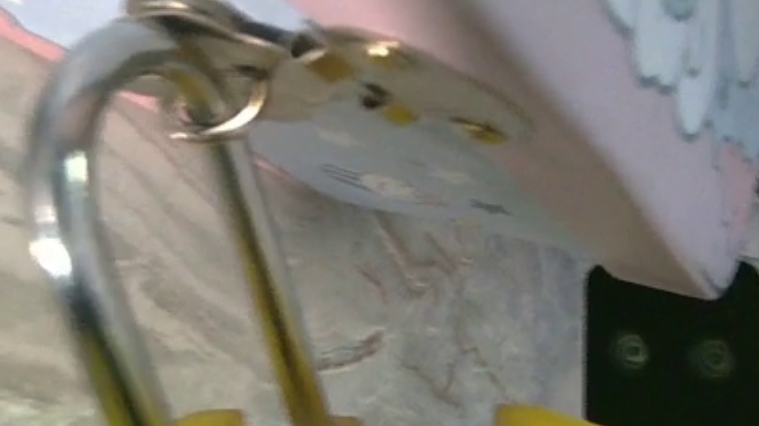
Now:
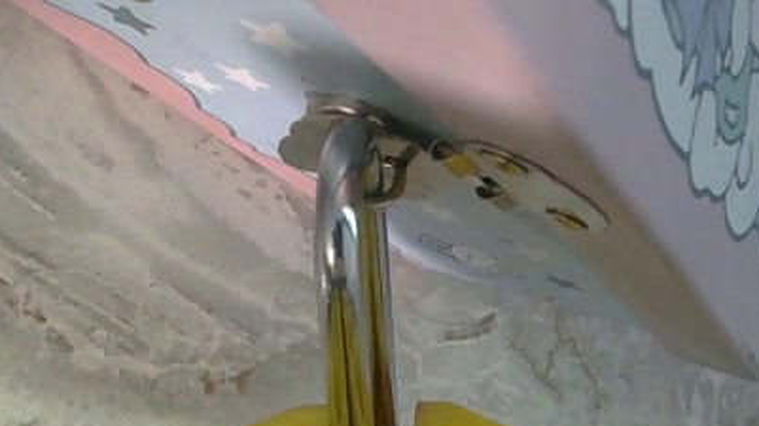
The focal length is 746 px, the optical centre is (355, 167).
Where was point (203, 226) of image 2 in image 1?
out of view
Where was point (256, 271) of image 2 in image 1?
[39, 320]
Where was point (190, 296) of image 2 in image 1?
out of view
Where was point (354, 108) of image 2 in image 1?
moved
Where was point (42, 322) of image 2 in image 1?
out of view
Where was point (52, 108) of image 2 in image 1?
out of view
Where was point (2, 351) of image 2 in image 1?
out of view
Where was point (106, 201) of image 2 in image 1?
out of view
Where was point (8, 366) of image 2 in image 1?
out of view
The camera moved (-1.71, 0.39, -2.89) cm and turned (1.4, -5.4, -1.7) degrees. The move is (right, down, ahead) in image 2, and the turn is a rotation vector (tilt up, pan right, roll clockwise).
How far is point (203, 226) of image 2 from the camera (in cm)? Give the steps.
Same point in image 1: out of view, so can't triangulate
Depth ≈ 12.6 cm
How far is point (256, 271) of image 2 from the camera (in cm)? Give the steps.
Same point in image 1: (39, 320)
Lens distortion: small
With the camera's turn undone = (39, 320) rotated by (-1.4, 5.4, 1.7) degrees = (113, 325)
Parallax in x = 113 − 256 = -143 px
Pixels from centre = 113 − 355 = -242 px
Depth = (focal length × move right − pixels from centre × move ahead) / parallax = (746 × (-1.71) − (-242) × (-2.89)) / (-143) = (-1275.66 − 699.38) / (-143) = -1975.04 / (-143) = 13.8 cm
